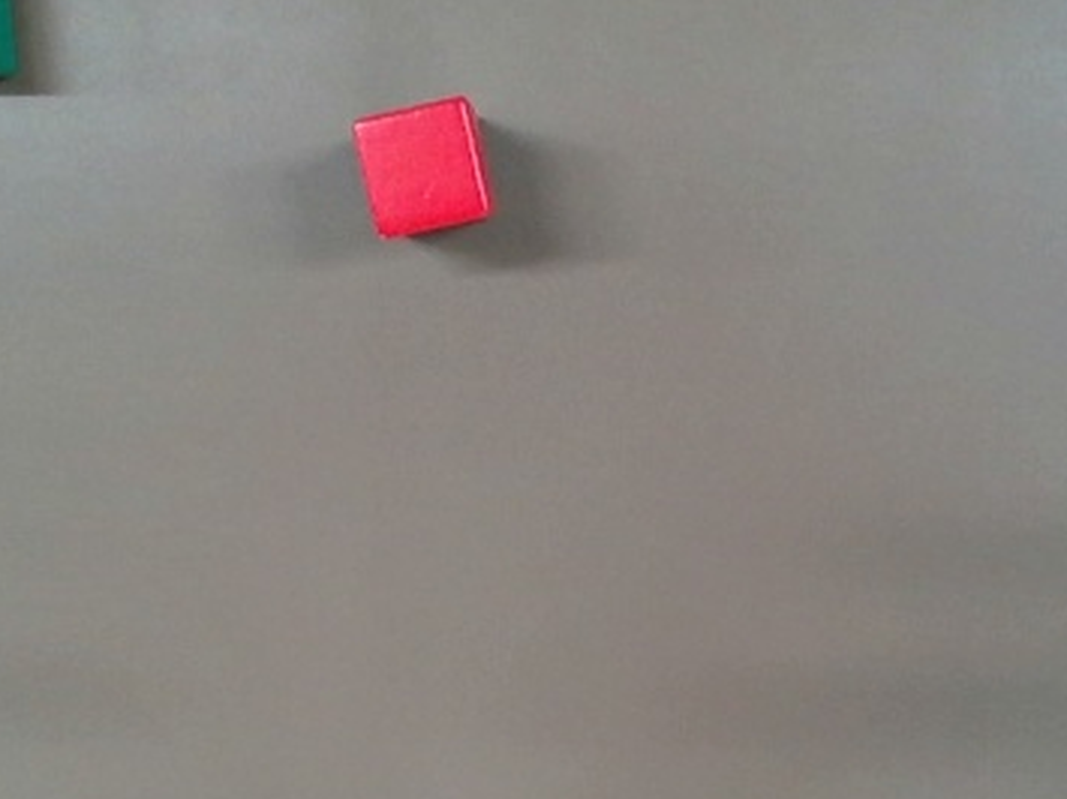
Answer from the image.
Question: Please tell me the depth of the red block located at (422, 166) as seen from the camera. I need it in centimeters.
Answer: 51cm

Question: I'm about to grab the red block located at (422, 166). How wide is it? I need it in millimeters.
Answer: 55mm

